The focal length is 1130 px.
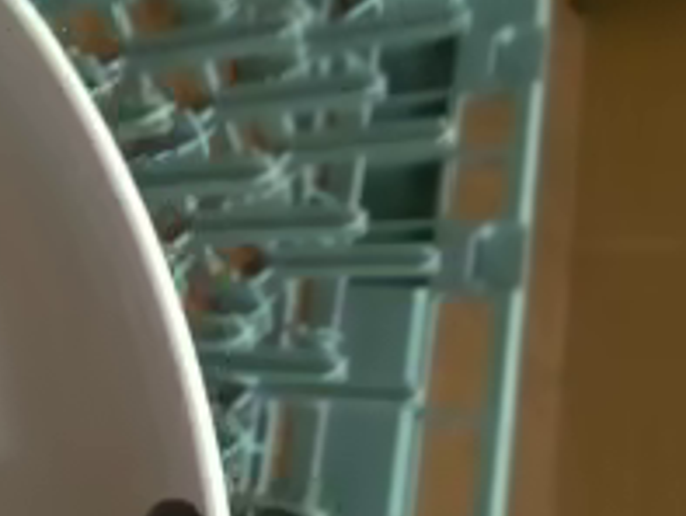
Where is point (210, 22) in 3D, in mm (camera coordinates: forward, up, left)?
(435, 92, 52)

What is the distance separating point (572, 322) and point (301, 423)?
31.0 cm

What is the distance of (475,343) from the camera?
49.0 cm

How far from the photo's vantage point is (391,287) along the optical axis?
0.509 metres

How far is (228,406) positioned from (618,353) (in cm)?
35.0

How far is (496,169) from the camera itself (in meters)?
0.502

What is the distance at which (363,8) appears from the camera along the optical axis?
0.527m

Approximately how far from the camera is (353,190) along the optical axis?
53.3 centimetres

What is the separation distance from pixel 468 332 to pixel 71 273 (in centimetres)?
38.6

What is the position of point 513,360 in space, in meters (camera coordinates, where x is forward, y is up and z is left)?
(0.480, -0.041, -0.068)

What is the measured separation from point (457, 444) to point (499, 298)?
0.063 meters

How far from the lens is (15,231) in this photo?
4.76 inches

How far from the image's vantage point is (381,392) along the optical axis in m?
0.487

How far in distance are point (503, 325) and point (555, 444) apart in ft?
0.929

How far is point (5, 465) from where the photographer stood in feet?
0.395

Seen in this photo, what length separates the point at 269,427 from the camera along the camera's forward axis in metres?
0.481

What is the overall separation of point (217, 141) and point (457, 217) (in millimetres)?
113

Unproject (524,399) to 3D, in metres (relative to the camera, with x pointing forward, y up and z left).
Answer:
(0.711, -0.084, -0.107)
